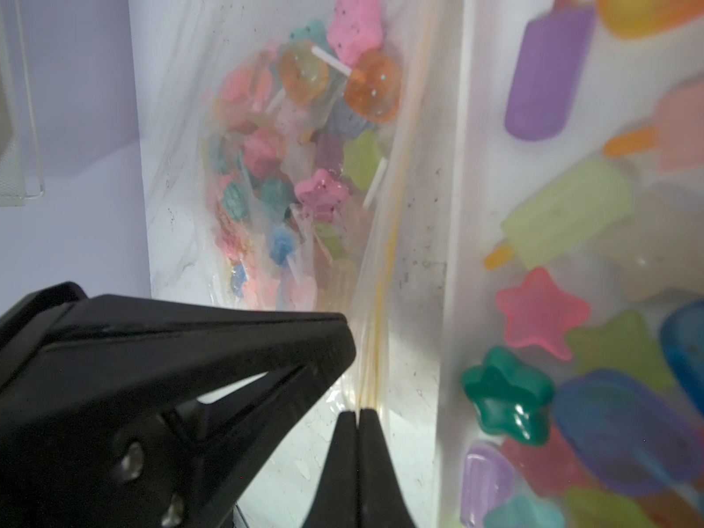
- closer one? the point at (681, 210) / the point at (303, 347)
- the point at (681, 210)
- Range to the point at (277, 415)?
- 0.095 m
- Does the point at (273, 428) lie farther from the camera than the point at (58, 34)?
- no
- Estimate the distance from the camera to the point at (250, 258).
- 0.200 m
